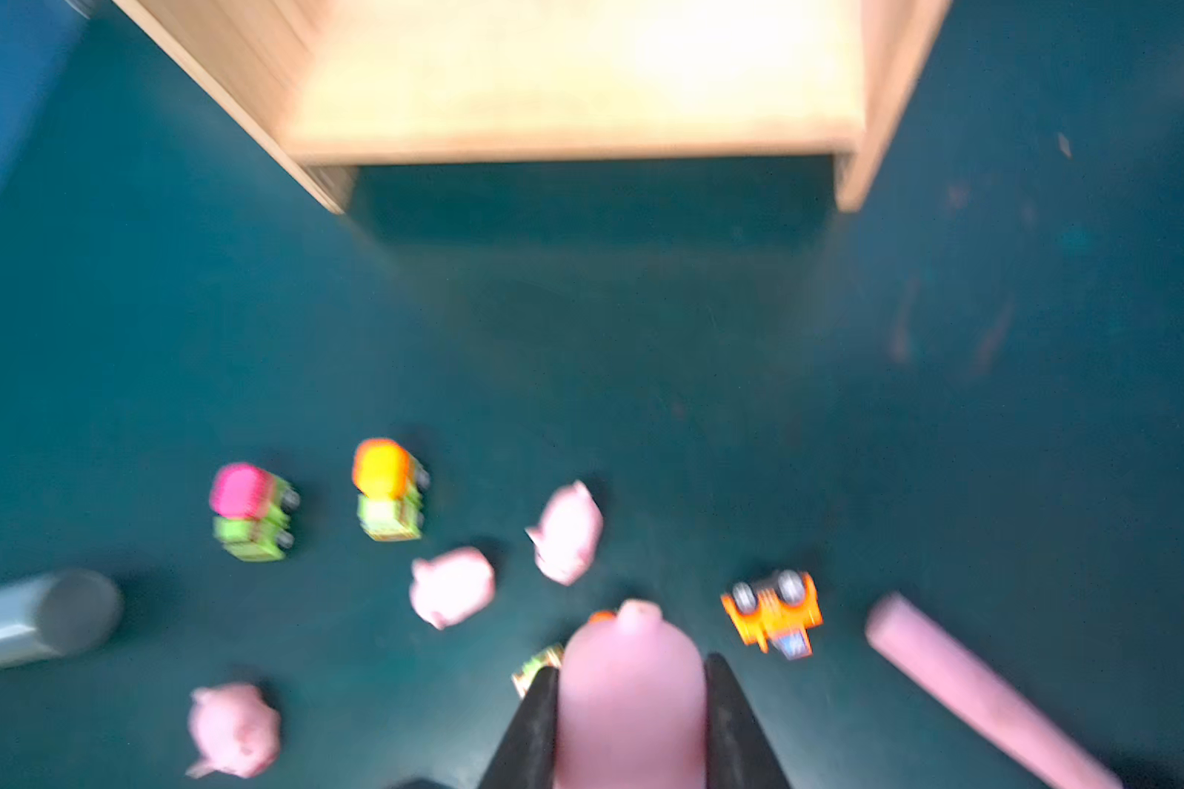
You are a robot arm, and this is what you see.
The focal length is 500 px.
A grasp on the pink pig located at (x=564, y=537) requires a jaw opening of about 4.6 cm.
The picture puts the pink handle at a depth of 23.0 cm.
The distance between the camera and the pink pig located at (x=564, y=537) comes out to 27.2 cm.
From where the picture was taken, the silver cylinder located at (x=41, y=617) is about 28.9 cm away.
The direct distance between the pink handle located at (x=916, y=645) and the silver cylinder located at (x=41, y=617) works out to 47.6 cm.
